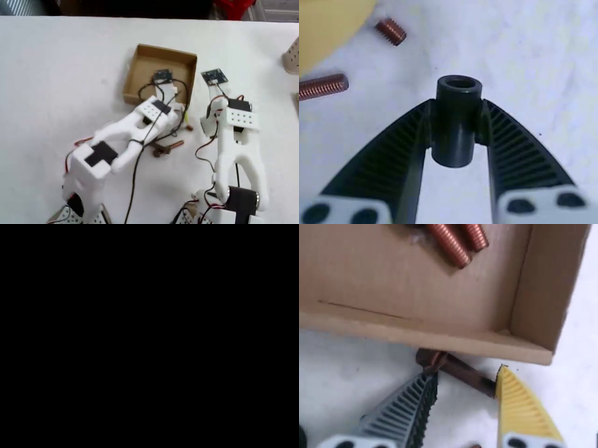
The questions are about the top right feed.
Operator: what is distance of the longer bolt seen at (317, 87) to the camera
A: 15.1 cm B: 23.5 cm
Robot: A
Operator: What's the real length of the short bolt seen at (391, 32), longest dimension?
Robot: 1.4 cm
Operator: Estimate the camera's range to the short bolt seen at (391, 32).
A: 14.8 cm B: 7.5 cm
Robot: A
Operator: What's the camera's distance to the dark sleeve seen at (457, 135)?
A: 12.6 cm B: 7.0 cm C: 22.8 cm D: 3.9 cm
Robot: A
